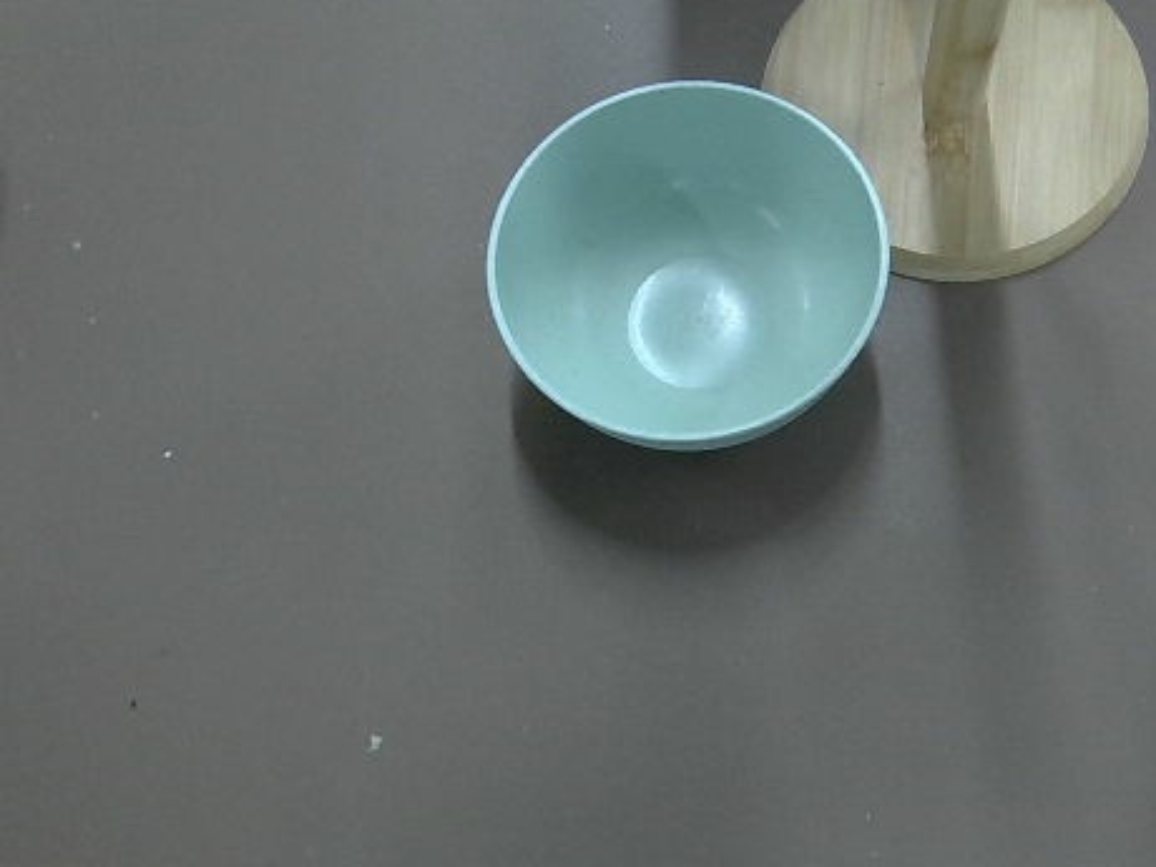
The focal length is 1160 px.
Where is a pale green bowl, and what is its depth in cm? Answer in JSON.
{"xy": [687, 245], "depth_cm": 43.4}
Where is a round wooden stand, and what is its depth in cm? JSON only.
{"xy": [966, 64], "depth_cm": 41.2}
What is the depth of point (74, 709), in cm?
41.0
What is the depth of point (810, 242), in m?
0.417
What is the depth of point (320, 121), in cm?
47.4
